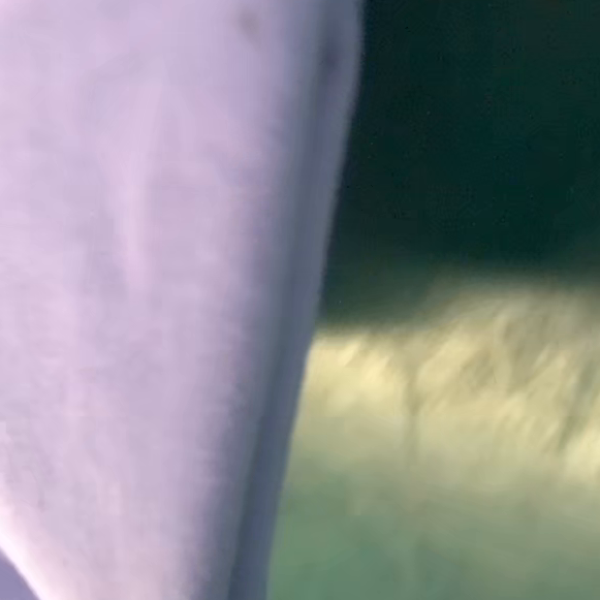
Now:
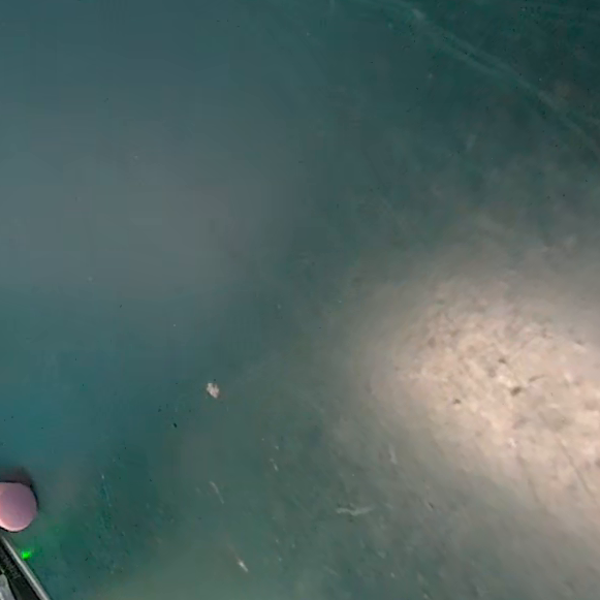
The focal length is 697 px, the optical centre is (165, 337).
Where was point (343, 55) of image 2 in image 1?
out of view
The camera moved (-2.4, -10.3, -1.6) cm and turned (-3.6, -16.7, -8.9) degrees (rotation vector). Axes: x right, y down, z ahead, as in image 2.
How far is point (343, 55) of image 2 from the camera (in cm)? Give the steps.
Same point in image 1: out of view, so can't triangulate
Depth ≈ 13.9 cm
